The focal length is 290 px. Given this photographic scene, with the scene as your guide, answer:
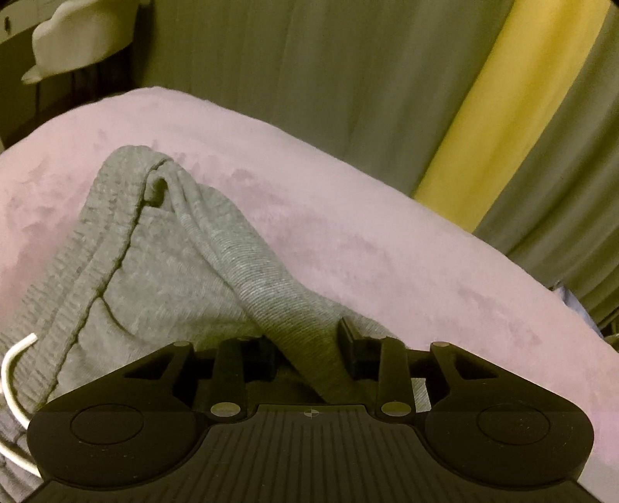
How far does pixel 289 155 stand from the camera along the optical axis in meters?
0.301

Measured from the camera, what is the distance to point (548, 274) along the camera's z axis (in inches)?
37.05

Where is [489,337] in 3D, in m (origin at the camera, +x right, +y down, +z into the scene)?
(0.160, 0.070, 0.227)

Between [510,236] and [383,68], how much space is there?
748 mm

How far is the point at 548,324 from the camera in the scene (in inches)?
10.20

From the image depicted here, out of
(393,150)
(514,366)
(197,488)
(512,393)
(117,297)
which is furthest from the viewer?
(393,150)

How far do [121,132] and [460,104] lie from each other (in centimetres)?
86.5

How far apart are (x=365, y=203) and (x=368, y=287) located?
0.309ft

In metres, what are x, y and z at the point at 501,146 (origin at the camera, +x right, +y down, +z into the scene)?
(0.578, -0.355, 0.718)

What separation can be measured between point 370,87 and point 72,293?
0.923 metres

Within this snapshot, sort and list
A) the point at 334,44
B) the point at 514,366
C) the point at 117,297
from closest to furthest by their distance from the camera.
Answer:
1. the point at 117,297
2. the point at 514,366
3. the point at 334,44

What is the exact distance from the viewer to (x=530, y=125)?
628 millimetres

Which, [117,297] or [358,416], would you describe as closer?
[358,416]

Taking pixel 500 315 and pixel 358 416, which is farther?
pixel 500 315

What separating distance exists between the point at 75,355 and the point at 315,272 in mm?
179

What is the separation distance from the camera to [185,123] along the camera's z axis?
0.298 metres

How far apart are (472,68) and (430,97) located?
16.8cm

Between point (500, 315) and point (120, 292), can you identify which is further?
point (500, 315)

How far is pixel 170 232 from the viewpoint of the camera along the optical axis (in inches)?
6.33

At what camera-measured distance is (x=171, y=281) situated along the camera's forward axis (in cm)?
15.1

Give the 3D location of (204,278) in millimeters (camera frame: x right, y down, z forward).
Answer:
(-62, 10, 156)

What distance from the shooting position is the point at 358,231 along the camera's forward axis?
260 mm

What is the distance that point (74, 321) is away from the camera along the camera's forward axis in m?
0.118
